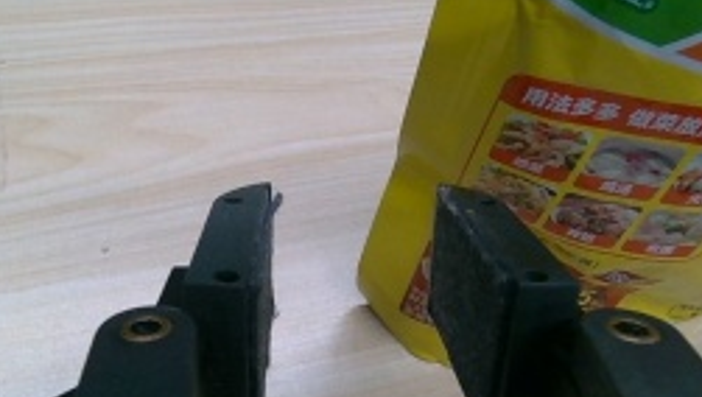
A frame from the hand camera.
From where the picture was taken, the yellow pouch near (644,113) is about 10cm away.
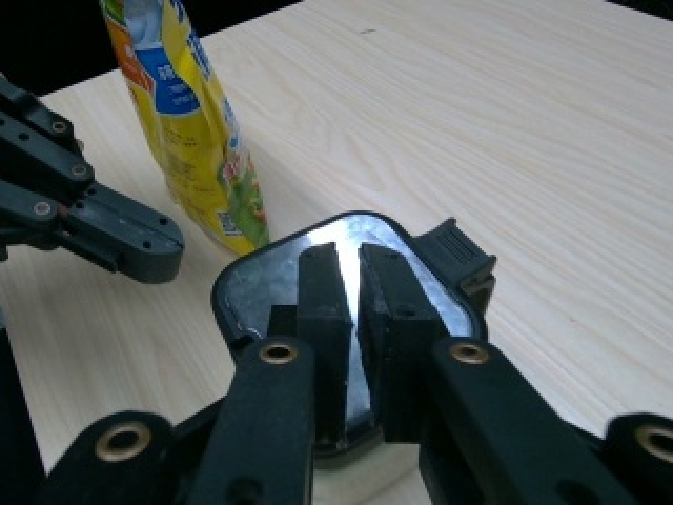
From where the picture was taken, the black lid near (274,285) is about 15cm away.
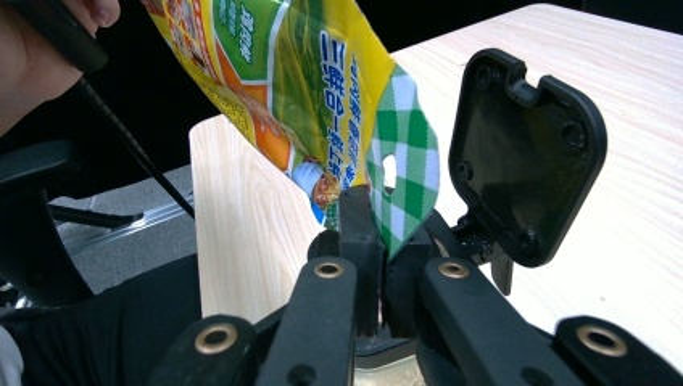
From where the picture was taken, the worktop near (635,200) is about 26cm away.
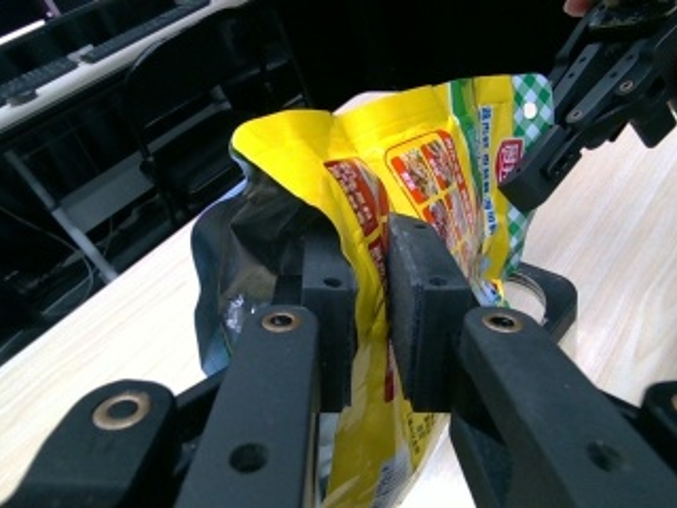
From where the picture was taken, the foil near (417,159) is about 15cm away.
